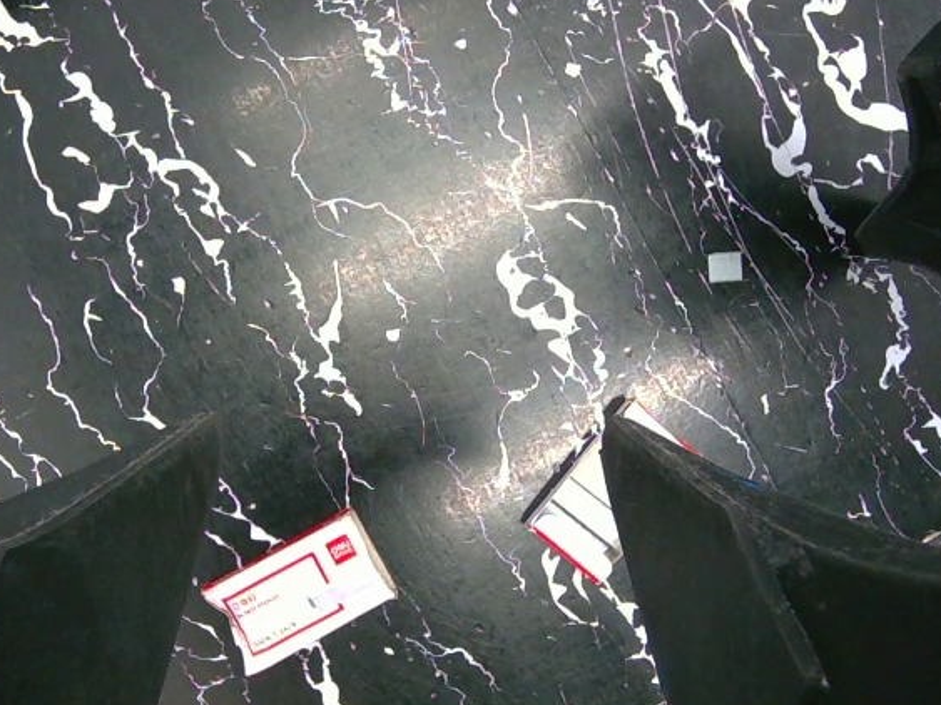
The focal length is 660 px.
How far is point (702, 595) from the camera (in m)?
0.099
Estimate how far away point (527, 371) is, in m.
0.277
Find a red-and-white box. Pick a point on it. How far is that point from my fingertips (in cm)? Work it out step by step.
Where the fingertips would meet: pixel (410, 433), depth ≈ 14.9 cm
Red-and-white box: pixel (325, 577), depth ≈ 26.1 cm
Ahead = object depth − fingertip depth = 26.1 − 14.9 = 11.2 cm
Right of the fingertips ≈ -3.6 cm
Down from the fingertips ≈ 7.1 cm
Distance = √(ahead² + right² + down²) = √(11.2² + (-3.6)² + 7.1²) = 13.7 cm
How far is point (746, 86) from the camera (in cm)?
28.1
